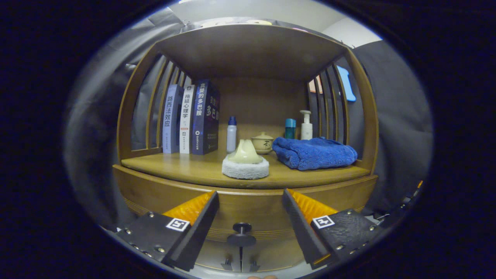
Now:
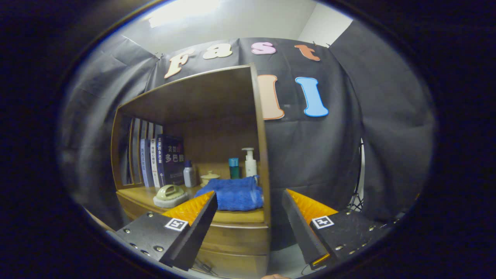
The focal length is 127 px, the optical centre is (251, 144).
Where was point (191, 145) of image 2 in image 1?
[230, 103]
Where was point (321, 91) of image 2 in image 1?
[350, 81]
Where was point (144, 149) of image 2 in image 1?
[174, 98]
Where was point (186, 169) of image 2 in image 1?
[231, 127]
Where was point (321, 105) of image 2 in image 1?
[351, 92]
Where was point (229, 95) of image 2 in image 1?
[305, 58]
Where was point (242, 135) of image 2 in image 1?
[292, 100]
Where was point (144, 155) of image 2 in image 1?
[172, 105]
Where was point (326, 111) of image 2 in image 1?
[354, 98]
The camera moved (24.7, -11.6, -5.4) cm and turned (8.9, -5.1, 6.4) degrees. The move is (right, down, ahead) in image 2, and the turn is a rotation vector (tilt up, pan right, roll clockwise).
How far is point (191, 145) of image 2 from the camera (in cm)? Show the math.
Match in image 1: (230, 103)
Lens distortion: too large to triangulate
Depth by eye: about 59.6 cm
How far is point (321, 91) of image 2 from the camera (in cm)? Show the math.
Match in image 1: (350, 81)
Lens distortion: too large to triangulate
Depth by eye: about 62.1 cm
